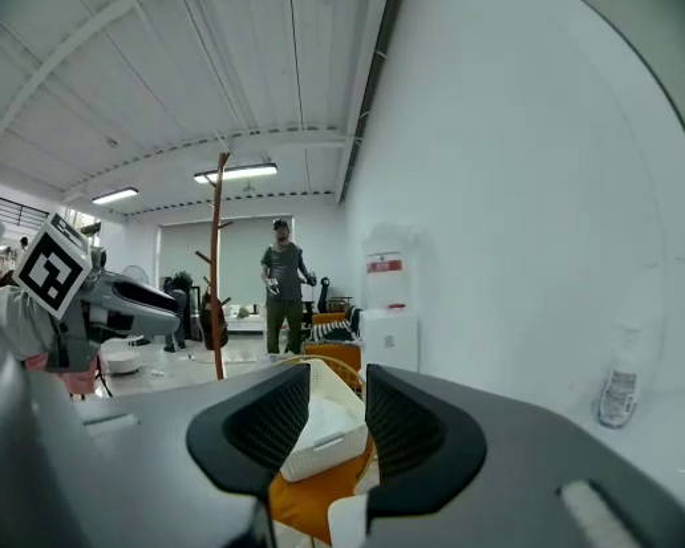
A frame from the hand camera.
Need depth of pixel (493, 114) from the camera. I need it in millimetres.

406mm

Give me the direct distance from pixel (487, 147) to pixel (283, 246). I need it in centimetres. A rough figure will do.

194cm

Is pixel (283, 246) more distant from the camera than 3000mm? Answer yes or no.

No

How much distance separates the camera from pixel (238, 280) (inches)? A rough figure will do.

148in

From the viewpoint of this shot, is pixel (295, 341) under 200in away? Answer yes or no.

Yes

